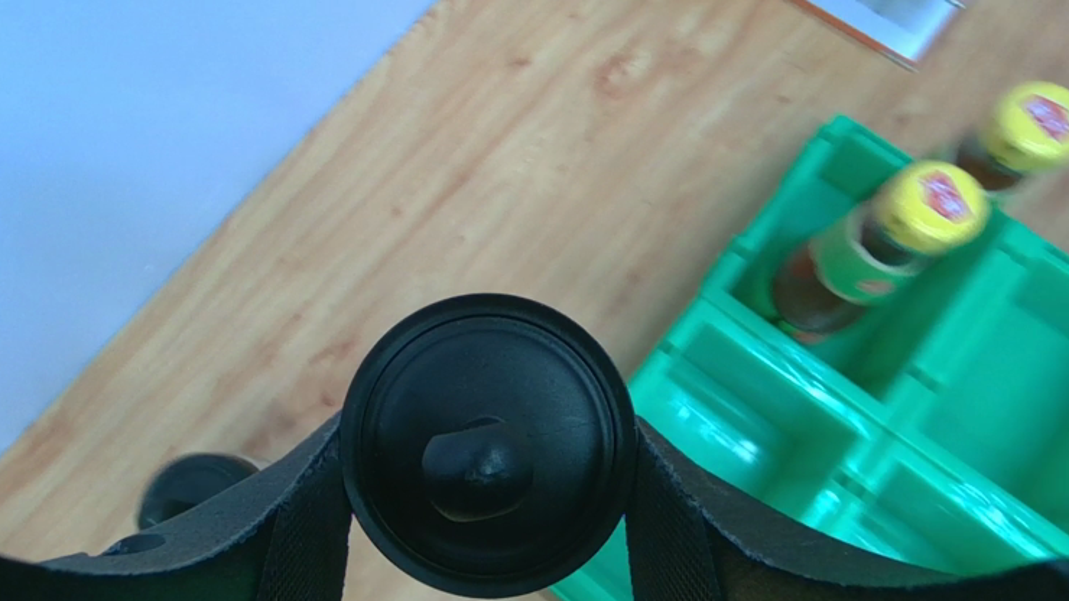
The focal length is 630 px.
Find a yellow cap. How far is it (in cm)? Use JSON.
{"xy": [933, 208], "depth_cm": 22.9}
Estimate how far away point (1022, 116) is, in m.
0.235
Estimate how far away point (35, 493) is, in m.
0.427
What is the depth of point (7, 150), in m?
0.305
